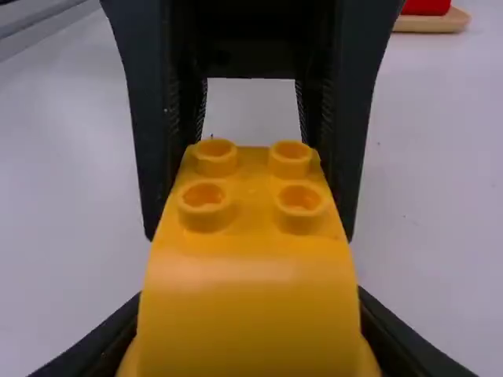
Aligning the fingers with the yellow block, as seen in the wrist camera, takes a vertical move of 38 mm up.
The photo places the yellow block at a depth of 47 mm.
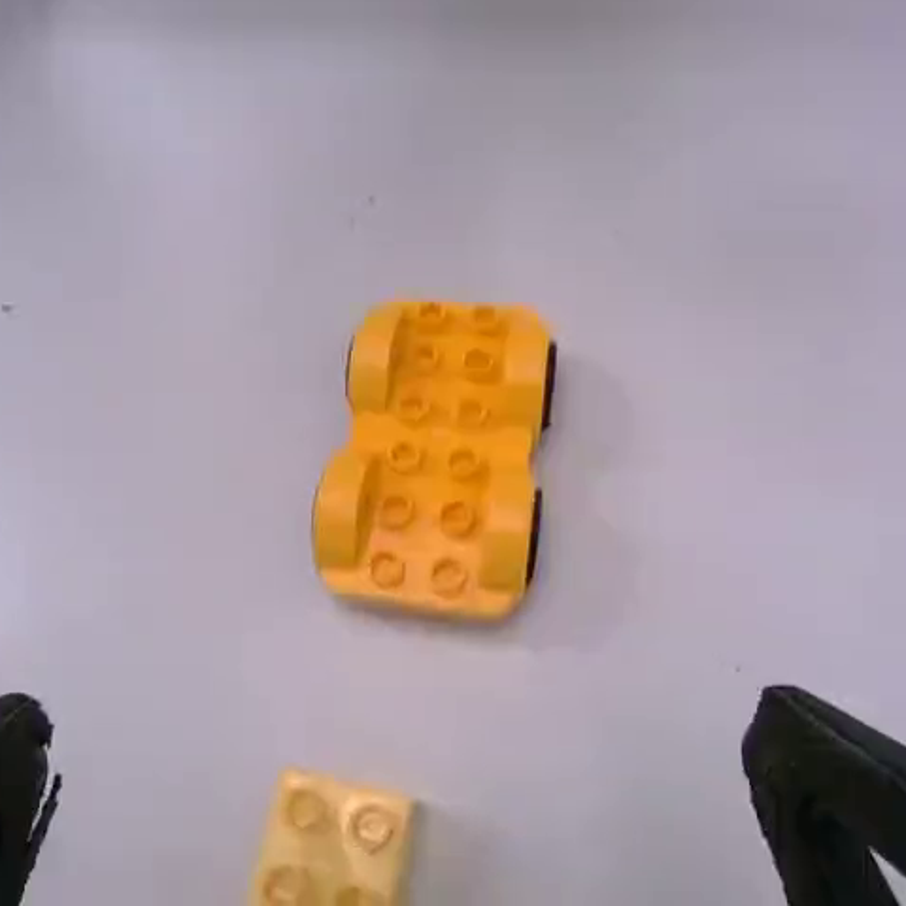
Aligning the fingers with the yellow block at (338, 838), as seen in the wrist camera, takes a vertical move of 79 mm down.
The photo places the yellow block at (338, 838) at a depth of 169 mm.
